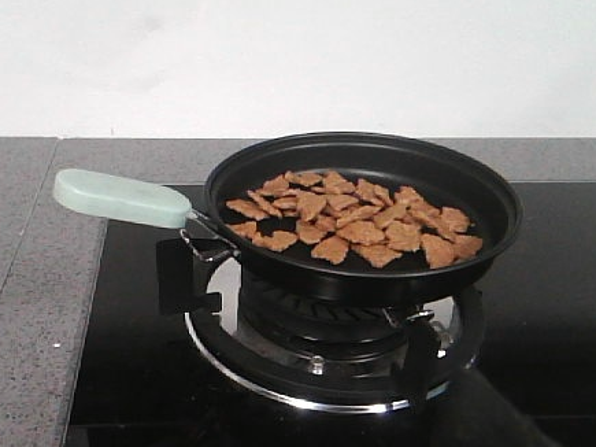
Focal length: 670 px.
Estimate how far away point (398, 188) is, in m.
0.417
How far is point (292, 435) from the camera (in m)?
0.336
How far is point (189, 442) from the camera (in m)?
0.333
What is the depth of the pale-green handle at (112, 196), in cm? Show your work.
Physical size ≈ 6.3 cm
Endpoints: (54, 186), (190, 211)
Size in pixels = √((190 - 54)² + (211 - 186)²) = 138 px
Depth = focal length · physical size / size in pixels = 670 · 6.3 / 138 = 30.6 cm
